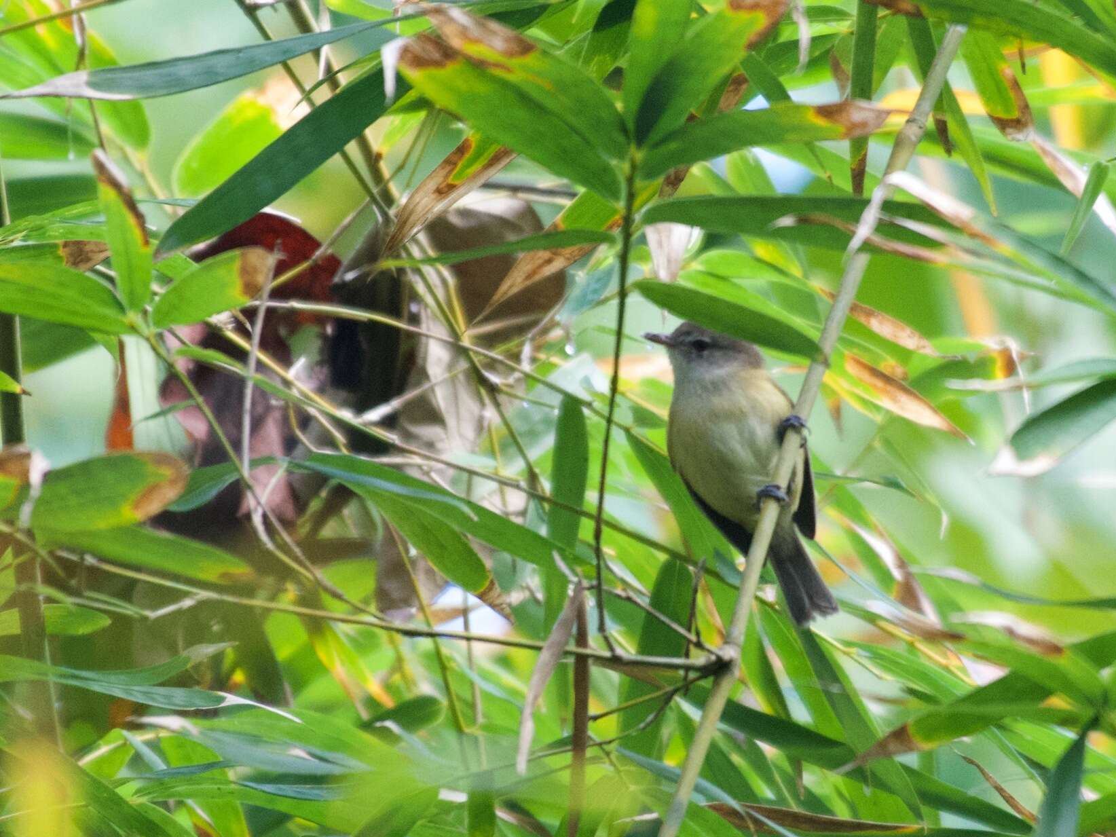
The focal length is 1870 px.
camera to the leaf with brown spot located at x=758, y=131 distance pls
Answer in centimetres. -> Its depth is about 57.3 centimetres.
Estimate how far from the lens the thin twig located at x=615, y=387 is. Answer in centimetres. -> That's 57.3 centimetres.
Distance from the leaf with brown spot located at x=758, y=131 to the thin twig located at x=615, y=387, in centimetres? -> Roughly 9.0 centimetres in a straight line.
